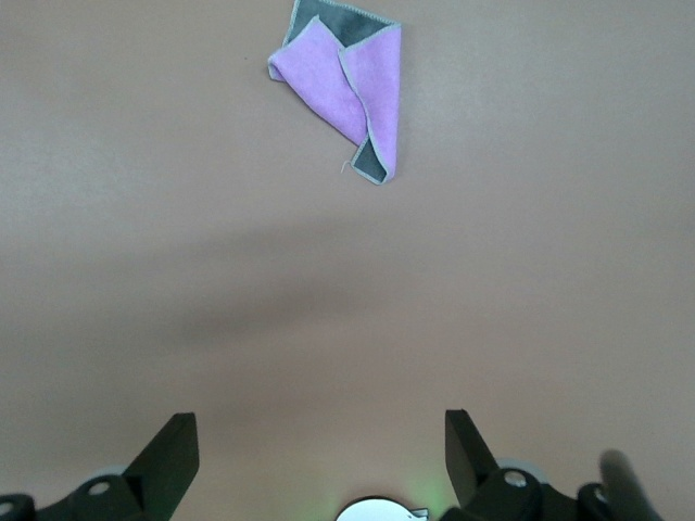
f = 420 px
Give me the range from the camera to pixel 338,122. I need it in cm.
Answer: 55.1 cm.
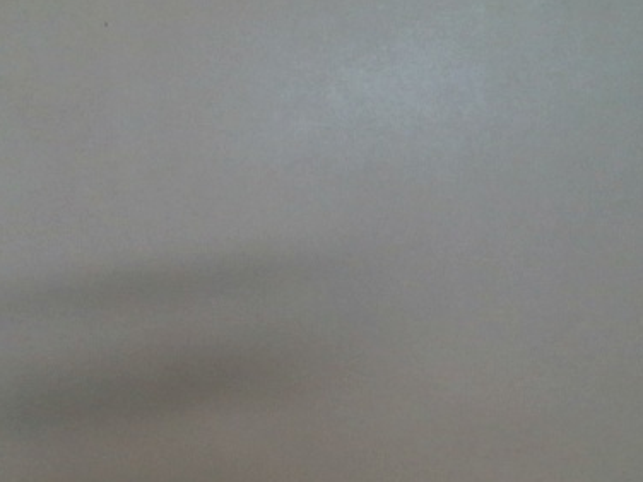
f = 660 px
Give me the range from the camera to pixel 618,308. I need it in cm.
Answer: 63.5 cm.
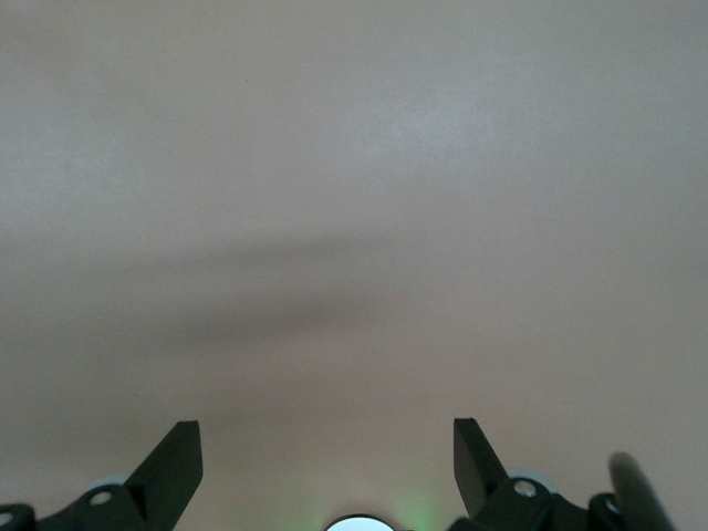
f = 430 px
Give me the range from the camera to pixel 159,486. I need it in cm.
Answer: 11.9 cm.
